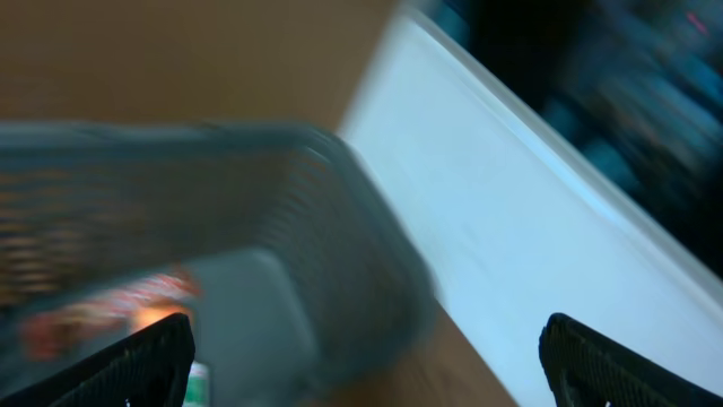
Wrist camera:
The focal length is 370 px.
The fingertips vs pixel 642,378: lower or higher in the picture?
higher

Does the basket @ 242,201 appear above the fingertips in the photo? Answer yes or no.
yes

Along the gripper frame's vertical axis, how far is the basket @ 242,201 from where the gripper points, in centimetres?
down 14.6

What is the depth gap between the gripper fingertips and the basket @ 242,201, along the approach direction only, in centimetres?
38.0

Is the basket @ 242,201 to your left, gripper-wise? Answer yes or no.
yes

